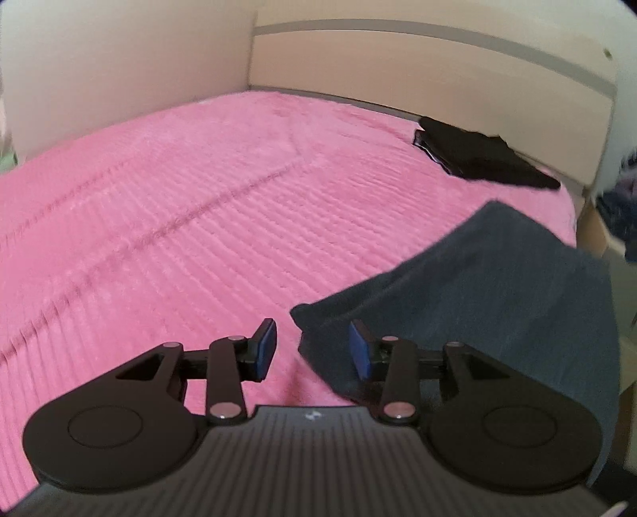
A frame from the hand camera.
From the camera, how far is the headboard at pixel 430,67?
(1) 18.7 cm
(2) 37.5 cm
(3) 75.2 cm
(4) 9.3 cm
(3)
How far off is point 503,192 from the pink bedspread at pixel 179,222?
(1) 34.8 cm
(2) 20.8 cm
(3) 58.1 cm
(4) 97.1 cm
(3)
Compared with the dark blue garment at pixel 497,302, is the pink bedspread at pixel 179,222 closer to the camera?
(1) Yes
(2) No
(2)
How long would a straight line from the dark blue garment at pixel 497,302 to the headboard at pixel 430,67 be?
(1) 9.3 cm
(2) 87.4 cm
(3) 41.4 cm
(4) 19.6 cm
(2)
I want to know how far point 468,359 is from point 431,422.
(1) 1.6 cm
(2) 3.5 cm
(3) 16.6 cm
(4) 7.7 cm
(2)
Which is the more distant of point 503,192 and point 468,359?
(1) point 503,192
(2) point 468,359
(1)
